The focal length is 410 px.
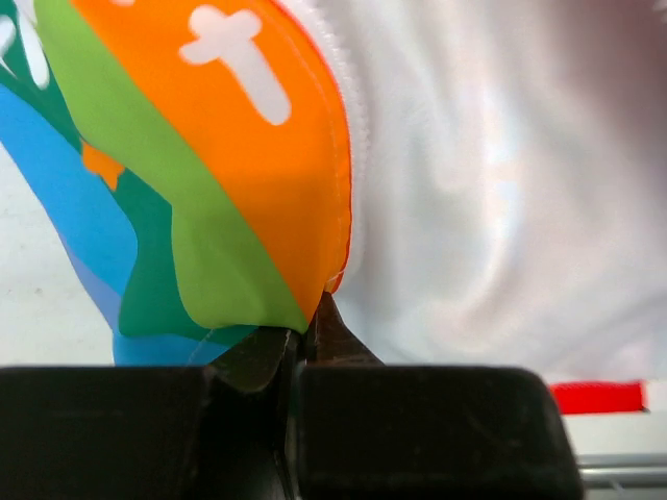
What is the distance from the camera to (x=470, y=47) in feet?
0.397

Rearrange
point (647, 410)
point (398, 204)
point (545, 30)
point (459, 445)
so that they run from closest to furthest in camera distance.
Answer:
point (459, 445)
point (545, 30)
point (398, 204)
point (647, 410)

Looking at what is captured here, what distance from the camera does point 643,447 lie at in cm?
21.1

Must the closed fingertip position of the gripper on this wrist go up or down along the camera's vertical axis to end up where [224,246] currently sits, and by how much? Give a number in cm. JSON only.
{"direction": "up", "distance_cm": 1.9}

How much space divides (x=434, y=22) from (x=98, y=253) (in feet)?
0.543

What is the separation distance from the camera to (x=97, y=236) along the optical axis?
0.181m

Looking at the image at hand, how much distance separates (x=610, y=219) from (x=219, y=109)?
0.140m

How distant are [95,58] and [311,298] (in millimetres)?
100

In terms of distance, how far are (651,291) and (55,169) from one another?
248 mm

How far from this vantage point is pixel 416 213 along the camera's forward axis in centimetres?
15.1

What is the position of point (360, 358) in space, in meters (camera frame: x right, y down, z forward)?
(0.007, 0.022, 0.085)

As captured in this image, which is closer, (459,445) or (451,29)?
(459,445)

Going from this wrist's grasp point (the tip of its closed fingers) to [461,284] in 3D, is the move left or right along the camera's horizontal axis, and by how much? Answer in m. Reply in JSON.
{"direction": "right", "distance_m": 0.059}

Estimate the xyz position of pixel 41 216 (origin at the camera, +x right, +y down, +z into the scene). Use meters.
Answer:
(-0.133, -0.018, 0.189)

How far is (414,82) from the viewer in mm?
131

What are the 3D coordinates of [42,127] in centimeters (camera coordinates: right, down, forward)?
(-11.4, -5.1, 16.2)

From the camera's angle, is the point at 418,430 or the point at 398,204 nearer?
the point at 418,430

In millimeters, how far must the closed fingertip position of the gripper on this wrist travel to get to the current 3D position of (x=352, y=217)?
35

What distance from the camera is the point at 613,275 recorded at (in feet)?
0.509

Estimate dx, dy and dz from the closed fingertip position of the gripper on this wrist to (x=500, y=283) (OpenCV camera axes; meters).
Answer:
(0.074, -0.005, 0.010)

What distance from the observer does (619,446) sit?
213mm

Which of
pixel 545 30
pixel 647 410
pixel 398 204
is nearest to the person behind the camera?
pixel 545 30

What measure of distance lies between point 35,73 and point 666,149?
0.723ft

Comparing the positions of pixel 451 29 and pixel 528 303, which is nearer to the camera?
pixel 451 29

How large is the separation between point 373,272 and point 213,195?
0.238 ft

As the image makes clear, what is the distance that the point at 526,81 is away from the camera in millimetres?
125

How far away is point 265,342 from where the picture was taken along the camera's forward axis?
0.312ft
